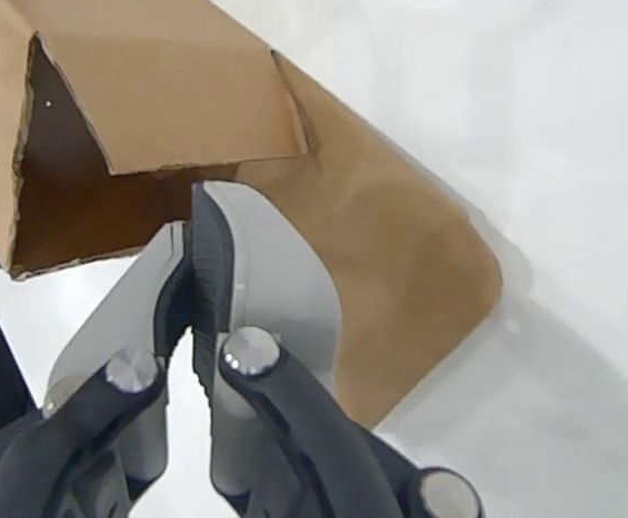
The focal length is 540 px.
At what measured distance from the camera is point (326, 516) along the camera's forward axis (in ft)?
0.234

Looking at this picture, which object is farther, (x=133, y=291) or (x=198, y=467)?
(x=198, y=467)

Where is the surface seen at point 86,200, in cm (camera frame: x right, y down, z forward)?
(-7.9, -2.1, 17.2)

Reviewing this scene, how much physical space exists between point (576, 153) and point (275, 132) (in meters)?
0.076

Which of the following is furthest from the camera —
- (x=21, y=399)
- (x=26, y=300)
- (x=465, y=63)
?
(x=21, y=399)

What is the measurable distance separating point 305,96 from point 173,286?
8.1cm

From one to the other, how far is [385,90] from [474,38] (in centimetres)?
2.7

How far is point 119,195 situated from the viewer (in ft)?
0.591

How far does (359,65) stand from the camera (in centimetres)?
15.2

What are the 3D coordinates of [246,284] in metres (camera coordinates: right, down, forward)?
(-0.012, 0.004, 0.096)

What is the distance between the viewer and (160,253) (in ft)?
0.367

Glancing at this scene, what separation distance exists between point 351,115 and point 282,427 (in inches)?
3.85

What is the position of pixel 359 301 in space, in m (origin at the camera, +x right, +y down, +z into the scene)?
(0.013, 0.011, 0.161)

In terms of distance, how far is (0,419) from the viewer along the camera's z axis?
720 millimetres

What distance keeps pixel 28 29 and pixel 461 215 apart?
0.378 feet

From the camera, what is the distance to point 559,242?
0.130 metres

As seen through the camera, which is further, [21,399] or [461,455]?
[21,399]

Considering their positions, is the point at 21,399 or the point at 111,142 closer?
the point at 111,142

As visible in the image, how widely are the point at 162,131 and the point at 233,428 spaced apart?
0.075 meters

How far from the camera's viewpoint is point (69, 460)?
70mm

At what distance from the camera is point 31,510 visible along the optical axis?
62mm

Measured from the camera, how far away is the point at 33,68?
0.399 feet

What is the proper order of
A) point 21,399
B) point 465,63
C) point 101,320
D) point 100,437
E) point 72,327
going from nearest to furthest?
1. point 100,437
2. point 101,320
3. point 465,63
4. point 72,327
5. point 21,399
